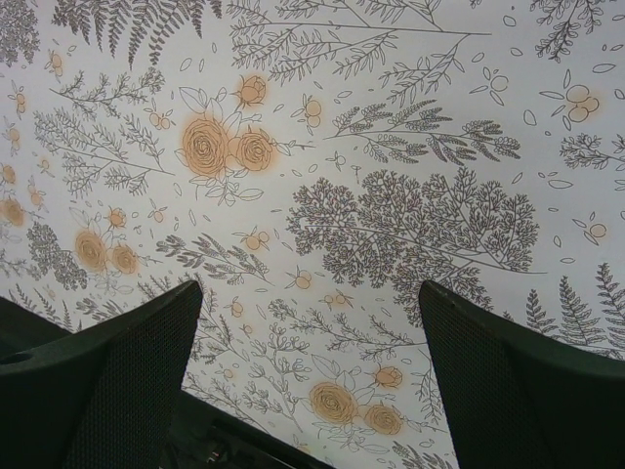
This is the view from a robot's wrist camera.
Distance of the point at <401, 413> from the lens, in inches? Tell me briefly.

The z-distance from the camera to the point at <401, 413> is 11.2 in.

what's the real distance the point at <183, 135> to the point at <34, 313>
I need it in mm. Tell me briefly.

The straight-line distance between the point at <183, 135> and the point at <34, 313> is 303 mm.

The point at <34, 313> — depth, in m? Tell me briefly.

The camera sees the point at <34, 313> at a depth of 0.425 m.

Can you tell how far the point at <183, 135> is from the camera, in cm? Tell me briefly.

From the viewpoint of this photo, the point at <183, 135> is 28.4 cm away.

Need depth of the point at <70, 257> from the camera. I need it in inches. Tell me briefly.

The point at <70, 257> lies at roughly 14.7 in from the camera.

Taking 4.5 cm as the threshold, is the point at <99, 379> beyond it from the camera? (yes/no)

Yes.

